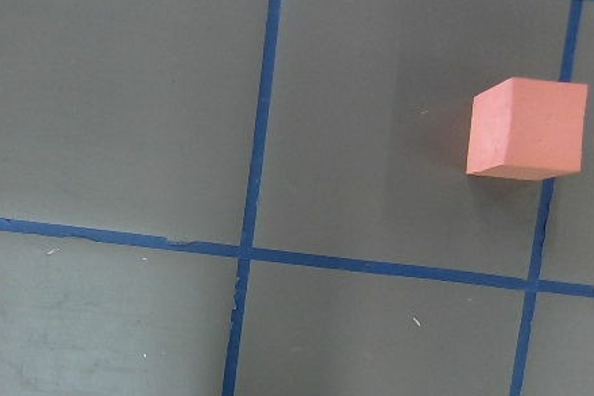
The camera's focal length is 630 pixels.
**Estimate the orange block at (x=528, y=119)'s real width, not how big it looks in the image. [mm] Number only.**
79

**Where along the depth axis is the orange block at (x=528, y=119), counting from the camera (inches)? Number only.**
17.6

